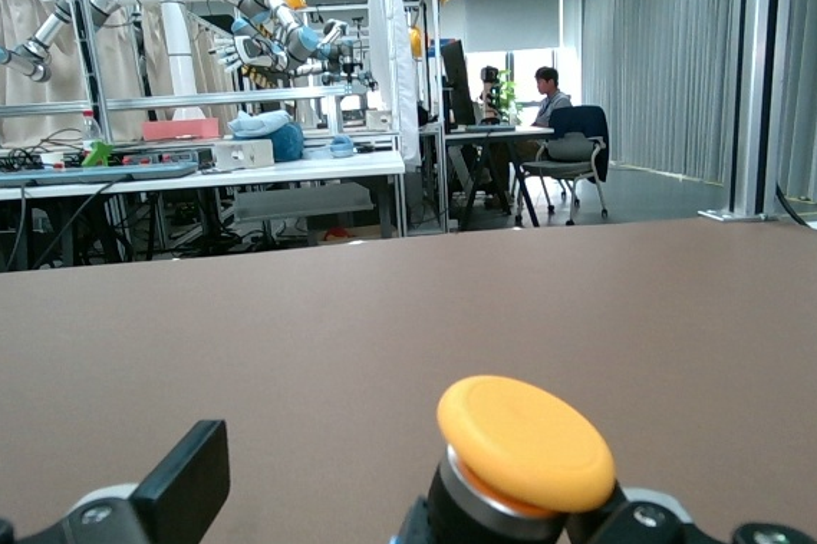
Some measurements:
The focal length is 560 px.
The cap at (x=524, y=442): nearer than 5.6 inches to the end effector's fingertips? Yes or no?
yes
